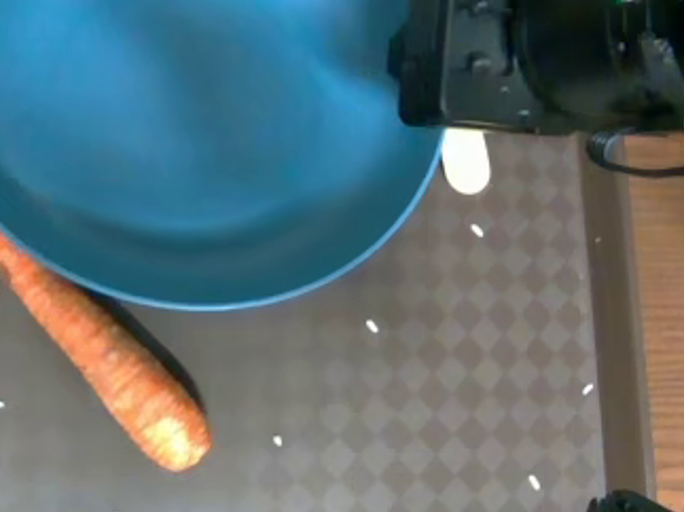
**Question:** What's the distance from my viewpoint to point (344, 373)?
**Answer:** 29.5 centimetres

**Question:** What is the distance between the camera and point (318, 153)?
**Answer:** 30.4 centimetres

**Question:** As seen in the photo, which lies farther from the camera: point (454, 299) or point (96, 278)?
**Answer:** point (454, 299)

